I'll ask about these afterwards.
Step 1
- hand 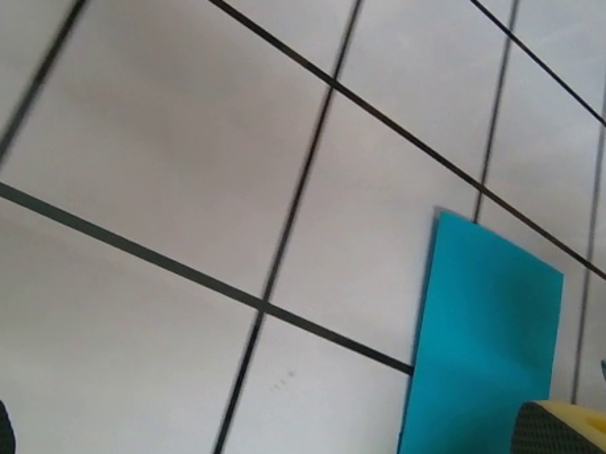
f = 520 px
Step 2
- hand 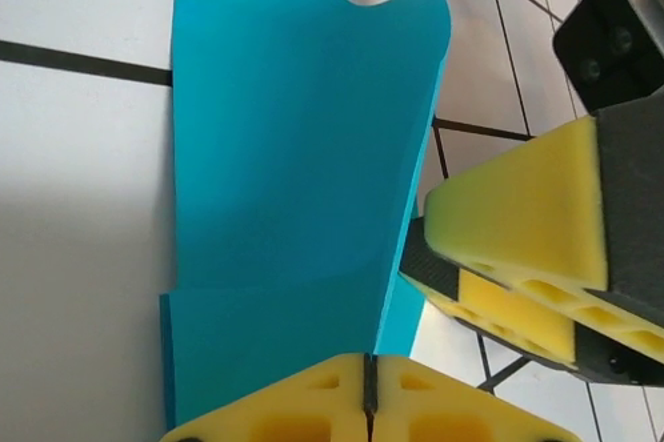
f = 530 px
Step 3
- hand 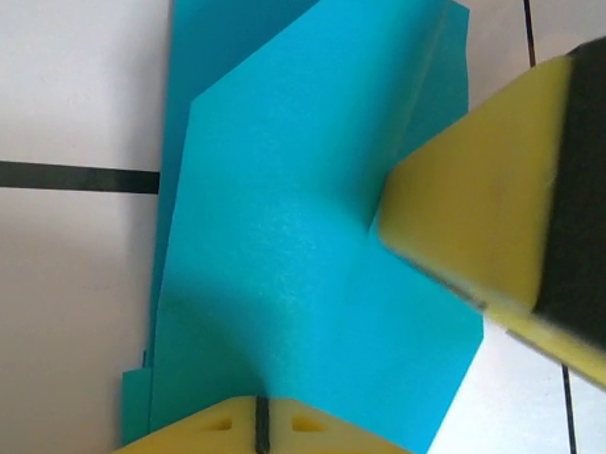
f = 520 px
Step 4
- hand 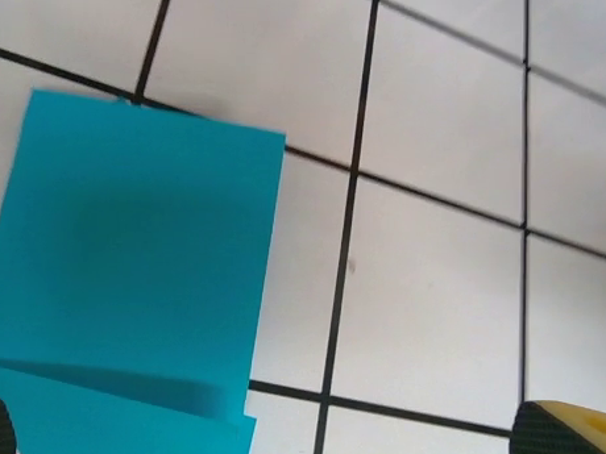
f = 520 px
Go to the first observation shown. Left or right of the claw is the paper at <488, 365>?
Right

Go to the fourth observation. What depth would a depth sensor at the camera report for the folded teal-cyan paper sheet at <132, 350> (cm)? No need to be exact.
Roughly 17 cm

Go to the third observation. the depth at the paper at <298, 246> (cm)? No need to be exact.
Roughly 10 cm

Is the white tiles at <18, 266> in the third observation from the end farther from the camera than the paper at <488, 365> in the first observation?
No

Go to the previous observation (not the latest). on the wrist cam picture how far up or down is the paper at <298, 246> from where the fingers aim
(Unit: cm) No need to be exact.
Up 3 cm

